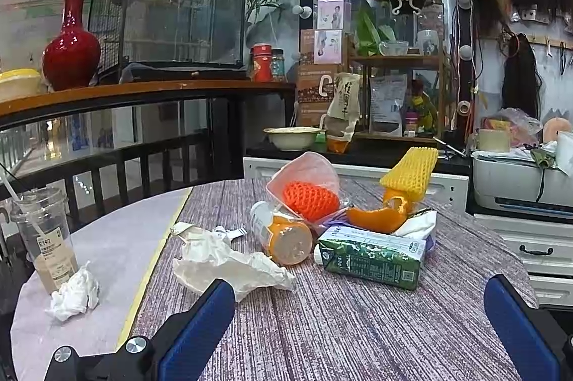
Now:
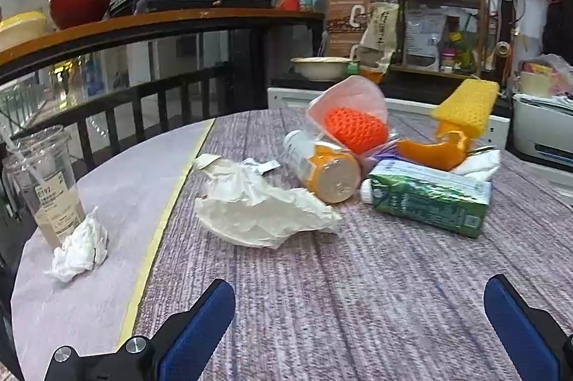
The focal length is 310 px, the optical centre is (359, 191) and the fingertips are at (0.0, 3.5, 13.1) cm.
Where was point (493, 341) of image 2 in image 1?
[419, 374]
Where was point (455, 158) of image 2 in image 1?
[396, 221]
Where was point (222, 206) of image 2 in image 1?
[194, 265]
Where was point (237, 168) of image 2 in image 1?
[207, 235]
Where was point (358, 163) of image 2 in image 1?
[310, 230]
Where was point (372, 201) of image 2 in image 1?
[322, 262]
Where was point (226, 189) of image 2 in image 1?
[197, 252]
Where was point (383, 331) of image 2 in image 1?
[322, 367]
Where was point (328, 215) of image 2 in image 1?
[280, 275]
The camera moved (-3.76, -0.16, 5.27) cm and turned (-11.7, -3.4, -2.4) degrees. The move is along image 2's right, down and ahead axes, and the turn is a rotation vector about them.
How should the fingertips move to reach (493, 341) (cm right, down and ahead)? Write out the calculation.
In image 1: (419, 374)
Lens distortion: too large to triangulate
Depth ≈ 18.5 cm
Right of the camera ≈ 9.4 cm
Down from the camera ≈ 10.5 cm
From the fingertips = (right, down, depth) - fingertips = (9.4, 10.5, 18.5) - (0.0, 3.5, 13.1) = (9.4, 7.0, 5.4) cm
Would closing now pinch that exact spot? no
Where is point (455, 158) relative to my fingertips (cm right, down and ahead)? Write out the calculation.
In image 1: (396, 221)
Lens distortion: too large to triangulate
Depth ≈ 33.5 cm
Right of the camera ≈ 10.8 cm
Down from the camera ≈ -3.8 cm
From the fingertips = (right, down, depth) - fingertips = (10.8, -3.8, 33.5) - (0.0, 3.5, 13.1) = (10.8, -7.3, 20.4) cm
Would closing now pinch that exact spot? no
